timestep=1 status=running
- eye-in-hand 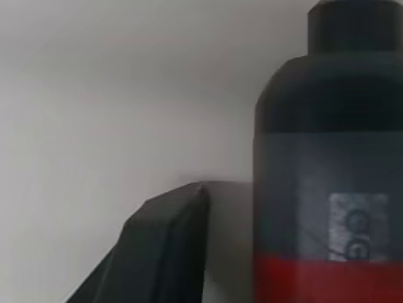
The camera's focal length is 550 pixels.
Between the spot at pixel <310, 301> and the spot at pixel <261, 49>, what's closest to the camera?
spot at pixel <310, 301>
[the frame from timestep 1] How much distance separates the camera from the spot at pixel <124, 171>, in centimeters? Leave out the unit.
11.0
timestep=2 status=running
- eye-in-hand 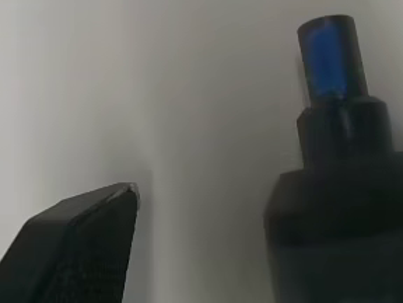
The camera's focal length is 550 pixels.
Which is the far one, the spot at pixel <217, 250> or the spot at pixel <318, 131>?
spot at pixel <217, 250>
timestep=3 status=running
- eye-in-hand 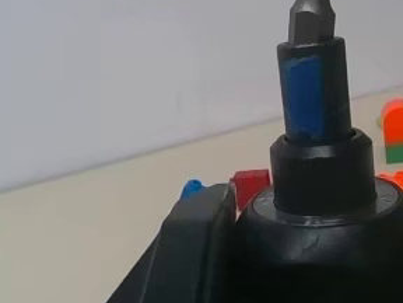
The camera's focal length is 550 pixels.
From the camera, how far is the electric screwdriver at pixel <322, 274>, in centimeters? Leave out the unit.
7.6
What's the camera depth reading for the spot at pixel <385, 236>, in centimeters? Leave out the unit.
7.7
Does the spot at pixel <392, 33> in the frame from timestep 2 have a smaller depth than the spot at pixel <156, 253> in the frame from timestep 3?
no
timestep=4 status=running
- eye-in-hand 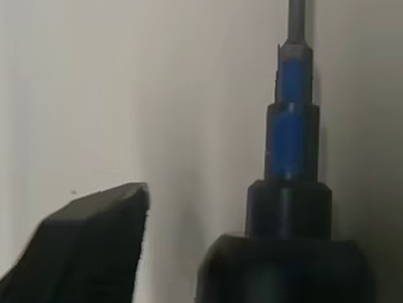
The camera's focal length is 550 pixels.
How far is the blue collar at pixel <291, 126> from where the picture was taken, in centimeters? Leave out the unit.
9.4
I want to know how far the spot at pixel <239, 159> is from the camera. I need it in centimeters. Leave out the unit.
12.2
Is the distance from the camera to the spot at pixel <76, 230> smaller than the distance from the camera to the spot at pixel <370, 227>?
yes
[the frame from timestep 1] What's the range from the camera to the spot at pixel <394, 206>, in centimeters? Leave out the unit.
7.5
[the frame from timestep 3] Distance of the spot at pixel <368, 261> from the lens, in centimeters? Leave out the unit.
7.6
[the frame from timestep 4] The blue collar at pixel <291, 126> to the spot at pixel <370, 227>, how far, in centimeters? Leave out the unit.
2.7
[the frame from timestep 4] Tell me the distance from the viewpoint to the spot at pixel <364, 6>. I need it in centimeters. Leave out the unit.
10.9
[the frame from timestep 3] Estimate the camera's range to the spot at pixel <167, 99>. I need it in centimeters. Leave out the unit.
69.8
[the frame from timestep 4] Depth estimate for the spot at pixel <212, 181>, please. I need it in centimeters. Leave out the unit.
12.5
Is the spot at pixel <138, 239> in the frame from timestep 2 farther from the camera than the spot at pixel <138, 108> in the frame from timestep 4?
no
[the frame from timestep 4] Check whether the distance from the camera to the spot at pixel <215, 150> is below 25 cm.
yes
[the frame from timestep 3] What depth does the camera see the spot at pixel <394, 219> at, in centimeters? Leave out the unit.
8.0
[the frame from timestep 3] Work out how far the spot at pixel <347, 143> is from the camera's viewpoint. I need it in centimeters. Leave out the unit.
8.2
